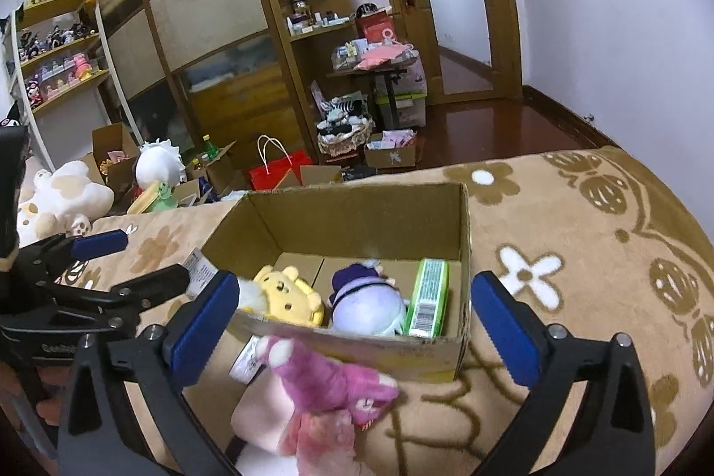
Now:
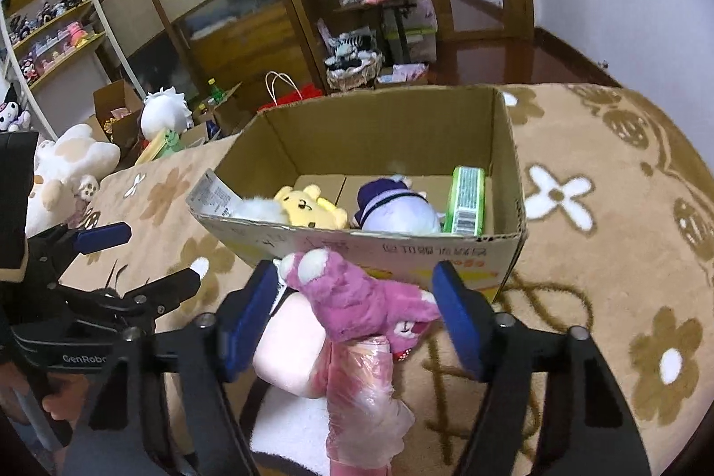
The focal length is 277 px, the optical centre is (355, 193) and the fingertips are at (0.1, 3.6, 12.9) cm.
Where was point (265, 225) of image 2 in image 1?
[244, 313]
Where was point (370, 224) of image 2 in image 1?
[339, 312]
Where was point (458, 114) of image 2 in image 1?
[427, 209]
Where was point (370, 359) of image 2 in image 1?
[333, 428]
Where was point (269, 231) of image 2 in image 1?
[246, 318]
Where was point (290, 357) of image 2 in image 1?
[264, 421]
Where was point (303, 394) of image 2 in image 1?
[275, 452]
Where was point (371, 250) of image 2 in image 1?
[333, 342]
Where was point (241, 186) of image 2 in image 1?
[225, 264]
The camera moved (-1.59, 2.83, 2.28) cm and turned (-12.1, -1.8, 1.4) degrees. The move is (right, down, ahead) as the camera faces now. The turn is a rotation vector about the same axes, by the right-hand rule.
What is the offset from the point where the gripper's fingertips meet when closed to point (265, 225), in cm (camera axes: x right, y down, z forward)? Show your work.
Match in image 1: (244, 313)
Lens distortion: too large to triangulate
Estimated depth ≈ 16.4 cm
Right of the camera ≈ -5.5 cm
Down from the camera ≈ 2.0 cm
From the fingertips = (right, down, depth) − fingertips = (-5.5, 2.0, 16.4) − (0.1, 3.6, 12.9) = (-5.6, -1.6, 3.5) cm
If I closed now, would that point be between the fingertips? no
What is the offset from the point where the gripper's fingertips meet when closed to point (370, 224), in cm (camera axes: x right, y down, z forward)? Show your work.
Match in image 1: (339, 312)
Lens distortion: too large to triangulate
Estimated depth ≈ 22.1 cm
Right of the camera = (x − centre x) × depth ÷ focal length = (370 − 355) × 22.1 ÷ 277 = 1.2 cm
Down from the camera = (y − centre y) × depth ÷ focal length = (224 − 193) × 22.1 ÷ 277 = 2.5 cm
From the fingertips = (right, down, depth) − fingertips = (1.2, 2.5, 22.1) − (0.1, 3.6, 12.9) = (1.1, -1.1, 9.2) cm
If I closed now, would that point be between the fingertips? no
